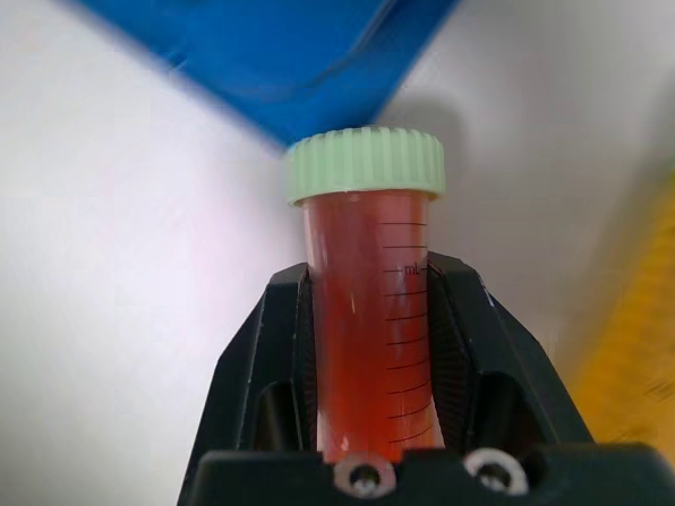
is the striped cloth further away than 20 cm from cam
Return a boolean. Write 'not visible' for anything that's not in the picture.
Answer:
not visible
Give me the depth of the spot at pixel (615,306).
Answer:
11.5 cm
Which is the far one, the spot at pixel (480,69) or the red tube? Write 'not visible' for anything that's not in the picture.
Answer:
The spot at pixel (480,69)
